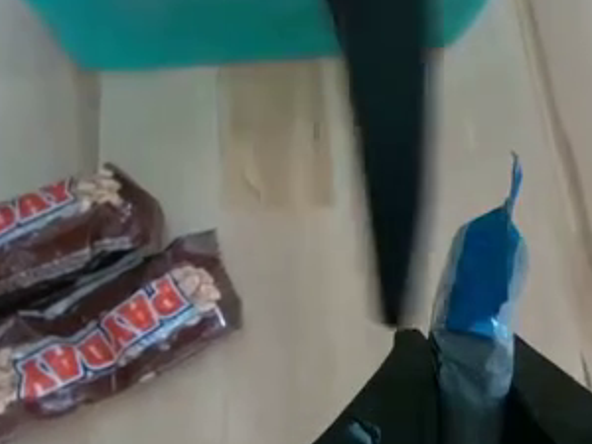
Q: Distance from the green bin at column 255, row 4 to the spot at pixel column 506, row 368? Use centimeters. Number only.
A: 18.8
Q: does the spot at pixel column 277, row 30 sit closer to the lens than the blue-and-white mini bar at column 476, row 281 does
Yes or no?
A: No.
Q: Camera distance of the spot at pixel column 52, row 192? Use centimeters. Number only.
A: 22.5
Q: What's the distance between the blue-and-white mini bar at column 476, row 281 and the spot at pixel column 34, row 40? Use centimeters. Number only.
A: 24.0
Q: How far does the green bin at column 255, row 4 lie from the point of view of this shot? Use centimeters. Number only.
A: 23.8
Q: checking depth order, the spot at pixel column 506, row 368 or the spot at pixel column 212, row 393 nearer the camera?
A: spot at pixel column 506, row 368
